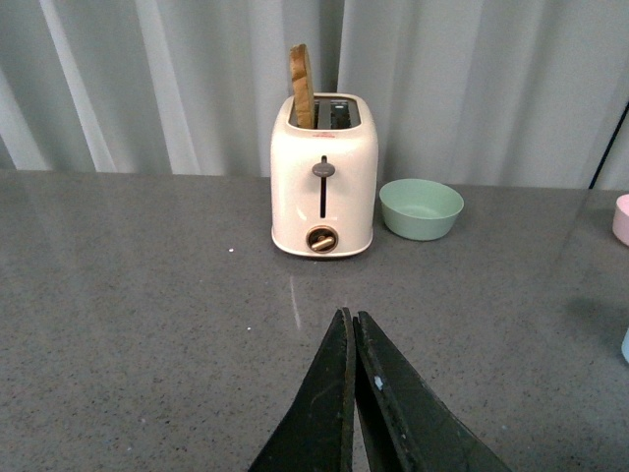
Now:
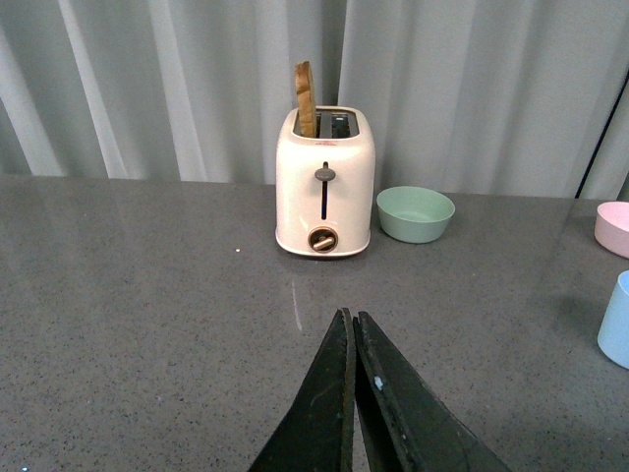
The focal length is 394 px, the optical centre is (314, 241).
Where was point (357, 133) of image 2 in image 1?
[358, 123]
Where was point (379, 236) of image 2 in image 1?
[383, 233]
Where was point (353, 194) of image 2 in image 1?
[354, 190]
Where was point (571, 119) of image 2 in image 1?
[588, 105]
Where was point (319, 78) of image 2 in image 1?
[317, 63]
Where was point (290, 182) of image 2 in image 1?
[285, 178]
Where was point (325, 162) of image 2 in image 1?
[324, 156]
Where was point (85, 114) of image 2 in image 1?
[69, 104]
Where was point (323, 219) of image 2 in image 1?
[322, 218]
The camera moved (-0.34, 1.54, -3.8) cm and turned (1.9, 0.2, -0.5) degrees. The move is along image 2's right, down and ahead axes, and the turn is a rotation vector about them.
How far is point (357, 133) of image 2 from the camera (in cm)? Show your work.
In image 1: (358, 123)
Lens distortion: small
Corrected for the turn = (358, 123) rotated by (-1.9, -0.2, 0.5) degrees = (357, 138)
Shift in y = 138 - 133 = 5 px, too small to triangulate
Depth by eye ≈ 52.4 cm
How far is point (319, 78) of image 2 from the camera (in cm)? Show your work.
In image 1: (317, 63)
Lens distortion: small
Corrected for the turn = (317, 63) rotated by (-1.9, -0.2, 0.5) degrees = (317, 79)
Shift in x = 317 - 319 = -2 px, too small to triangulate
Depth by eye ≈ 65.7 cm
